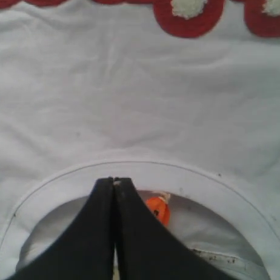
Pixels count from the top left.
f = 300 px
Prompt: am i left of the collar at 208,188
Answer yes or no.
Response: yes

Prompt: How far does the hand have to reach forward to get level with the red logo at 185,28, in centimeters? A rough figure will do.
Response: Ignoring sideways offset, the red logo at 185,28 is ahead of the fingertips along the approach axis by 8 cm.

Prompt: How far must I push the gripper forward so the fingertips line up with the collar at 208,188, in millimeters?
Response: The approach-axis offset between the TCP and the collar at 208,188 is 55 mm.

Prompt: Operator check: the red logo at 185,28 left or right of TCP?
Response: Compared with the jaws, the red logo at 185,28 is off to the right.

